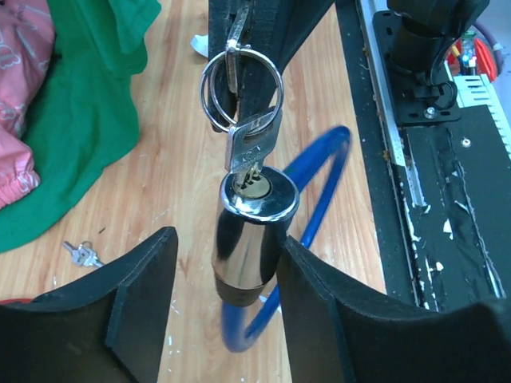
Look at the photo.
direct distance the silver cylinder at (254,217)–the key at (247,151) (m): 0.019
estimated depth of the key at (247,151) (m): 0.094
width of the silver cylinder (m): 0.022
